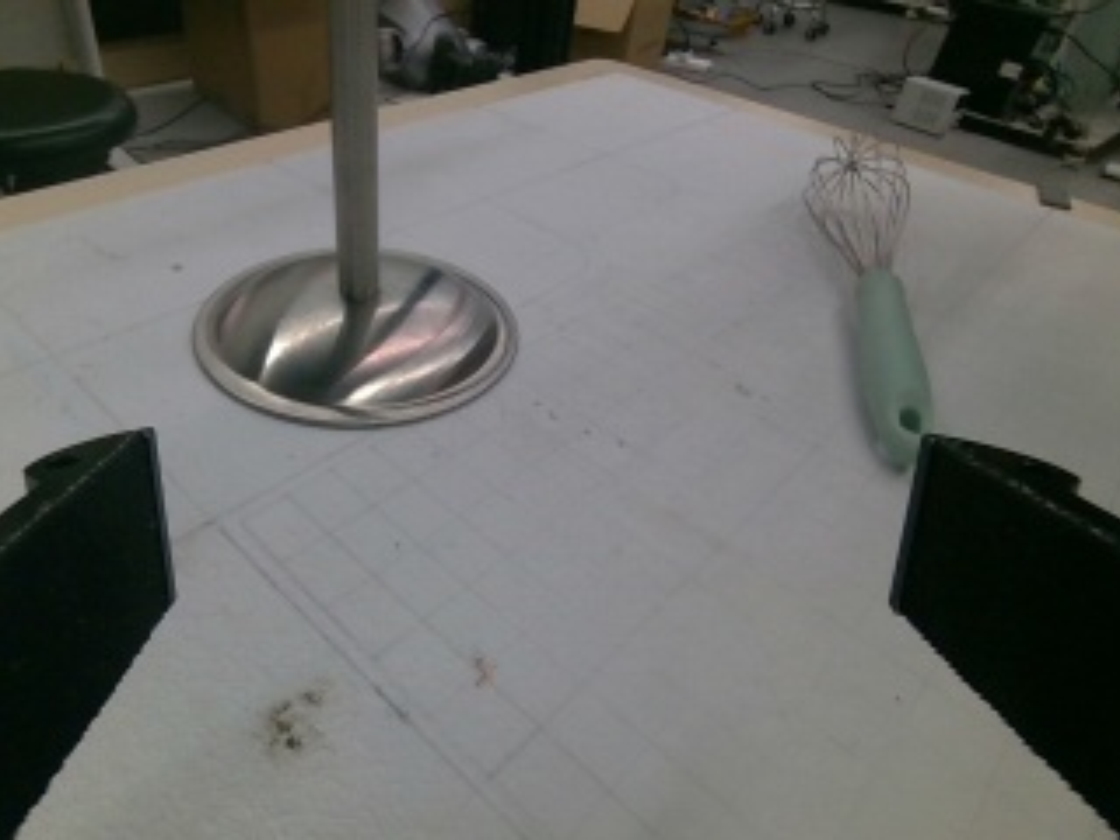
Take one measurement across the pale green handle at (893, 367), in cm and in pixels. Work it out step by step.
Physical size ≈ 2.7 cm
Opposite edges: (862, 375), (923, 360)
Size in the image = √((923 − 862)² + (375 − 360)²) = 63 px
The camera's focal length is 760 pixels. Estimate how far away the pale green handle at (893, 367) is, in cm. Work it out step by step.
Distance from the camera = focal length × physical size / size in the image = 760 × 2.7 / 63 = 32.6 cm
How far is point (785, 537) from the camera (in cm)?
27.0
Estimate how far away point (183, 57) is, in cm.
247.2
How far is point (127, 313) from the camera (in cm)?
34.6
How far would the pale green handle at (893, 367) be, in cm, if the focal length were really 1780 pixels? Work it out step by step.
Distance from the camera = focal length × physical size / size in the image = 1780 × 2.7 / 63 = 76.3 cm
